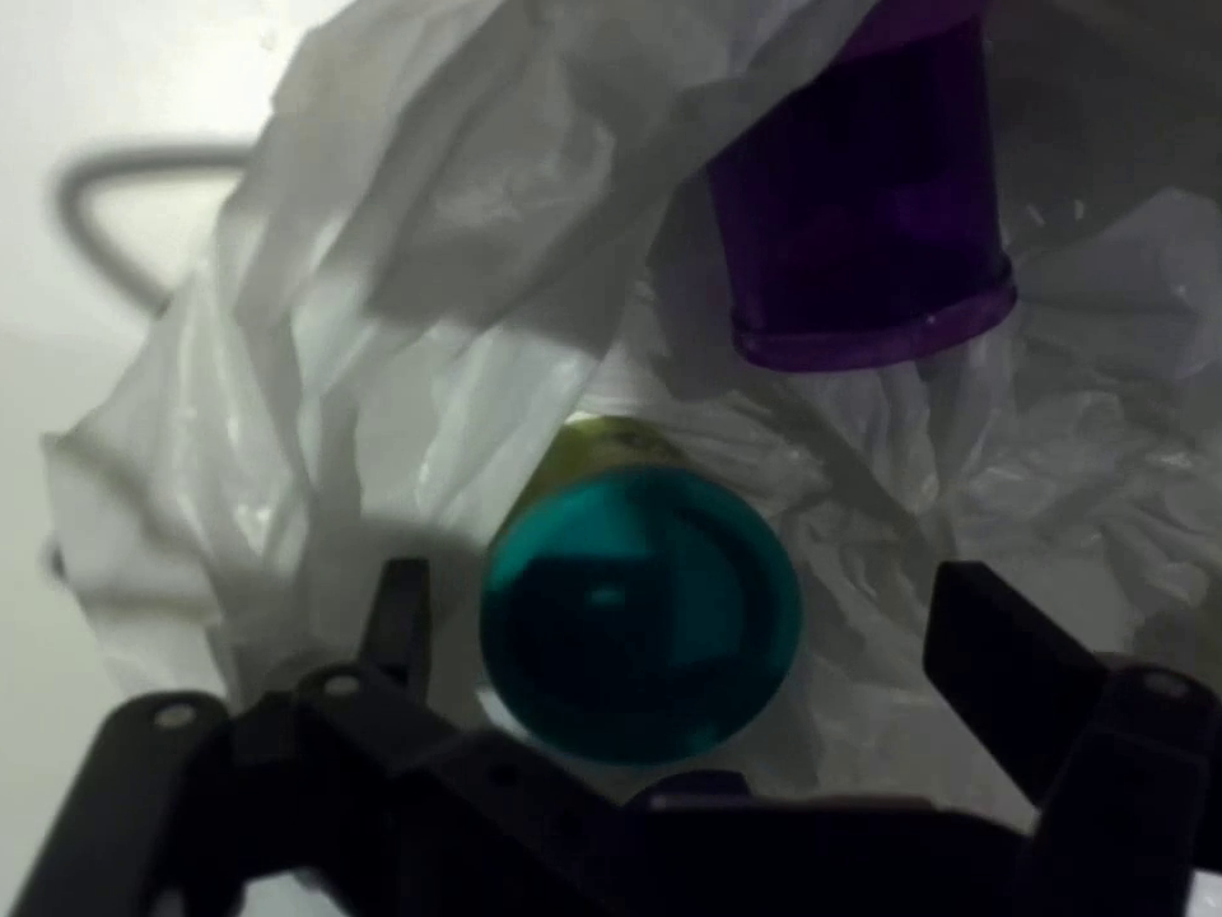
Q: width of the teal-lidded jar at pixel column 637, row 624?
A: Just about 4.9 centimetres.
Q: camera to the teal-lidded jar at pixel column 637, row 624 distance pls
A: Roughly 14.6 centimetres.
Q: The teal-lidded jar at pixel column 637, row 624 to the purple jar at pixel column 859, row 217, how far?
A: Roughly 7.1 centimetres.
